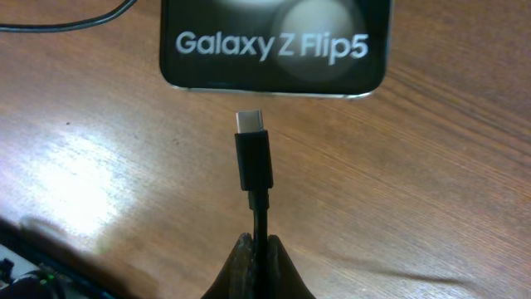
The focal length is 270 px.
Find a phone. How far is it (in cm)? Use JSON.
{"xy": [299, 46], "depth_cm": 7.4}
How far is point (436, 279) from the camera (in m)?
0.259
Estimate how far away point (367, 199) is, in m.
0.267
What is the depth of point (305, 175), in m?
0.276
